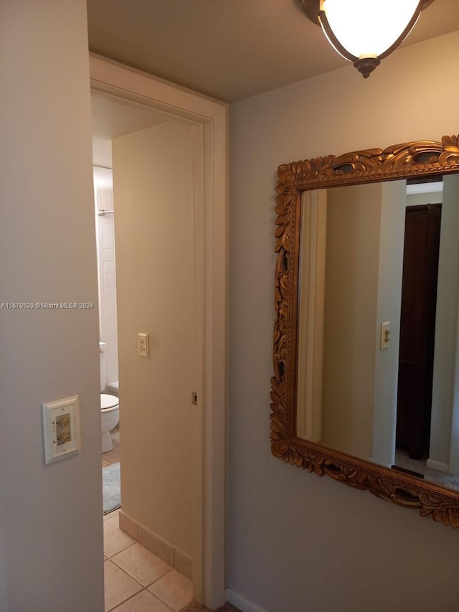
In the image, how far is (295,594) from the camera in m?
1.71

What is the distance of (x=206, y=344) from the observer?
6.02 feet

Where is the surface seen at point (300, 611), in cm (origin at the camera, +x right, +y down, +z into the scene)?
(28, 123, 170)

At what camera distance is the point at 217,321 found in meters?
1.81

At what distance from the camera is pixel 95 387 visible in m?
1.05

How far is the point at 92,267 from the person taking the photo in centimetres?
101

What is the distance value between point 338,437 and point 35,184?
4.12ft

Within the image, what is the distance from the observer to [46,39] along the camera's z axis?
0.89m

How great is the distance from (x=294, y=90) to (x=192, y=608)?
2.26 meters

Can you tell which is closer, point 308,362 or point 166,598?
point 308,362

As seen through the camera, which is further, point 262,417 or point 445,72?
point 262,417

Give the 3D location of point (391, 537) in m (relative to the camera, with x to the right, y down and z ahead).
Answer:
(0.54, 0.78, 1.42)

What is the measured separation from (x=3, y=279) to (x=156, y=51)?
888 millimetres

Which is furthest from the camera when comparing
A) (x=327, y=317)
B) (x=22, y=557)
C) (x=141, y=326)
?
(x=141, y=326)

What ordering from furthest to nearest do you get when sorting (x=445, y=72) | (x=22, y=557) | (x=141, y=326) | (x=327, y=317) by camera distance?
(x=141, y=326), (x=327, y=317), (x=445, y=72), (x=22, y=557)

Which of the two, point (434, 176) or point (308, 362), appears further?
point (308, 362)

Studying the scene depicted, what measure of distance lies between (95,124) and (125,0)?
3.68 ft

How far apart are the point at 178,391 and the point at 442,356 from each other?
49.2 inches

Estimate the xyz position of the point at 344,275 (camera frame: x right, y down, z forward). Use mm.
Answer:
(406, -106, 1489)

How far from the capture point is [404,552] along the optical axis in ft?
4.57

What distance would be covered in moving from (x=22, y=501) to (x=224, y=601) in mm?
1461

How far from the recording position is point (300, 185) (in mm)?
1531

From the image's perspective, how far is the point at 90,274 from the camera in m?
1.01
